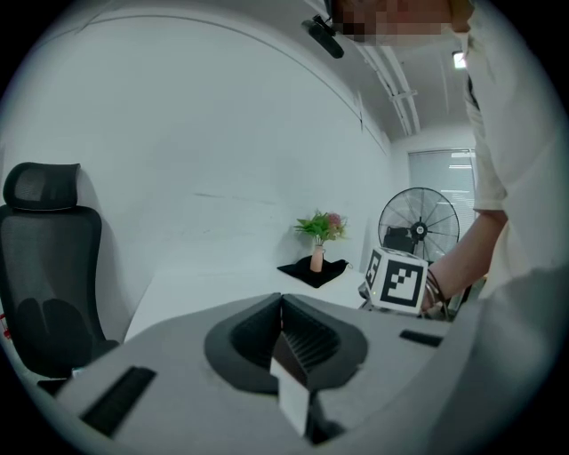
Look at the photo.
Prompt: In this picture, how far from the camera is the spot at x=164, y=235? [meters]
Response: 0.373 m

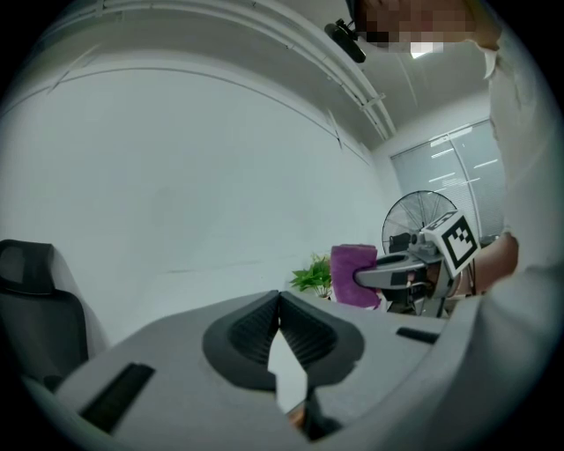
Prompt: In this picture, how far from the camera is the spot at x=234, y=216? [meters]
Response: 0.485 m

